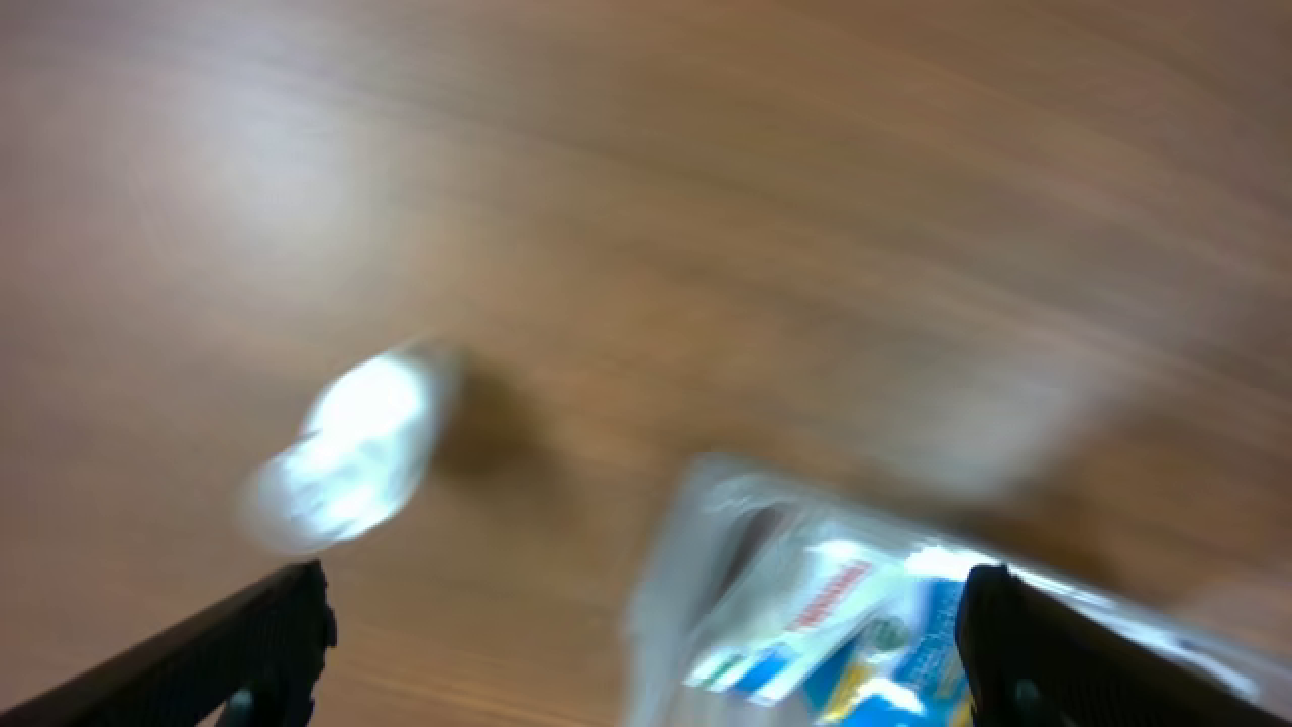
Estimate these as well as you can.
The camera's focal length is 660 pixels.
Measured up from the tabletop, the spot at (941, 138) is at 0.0 centimeters.
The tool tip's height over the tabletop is 23.3 centimeters.
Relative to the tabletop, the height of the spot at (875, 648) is 3.4 centimeters.
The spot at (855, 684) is 3.3 centimeters above the tabletop.
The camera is 32.3 centimeters above the tabletop.
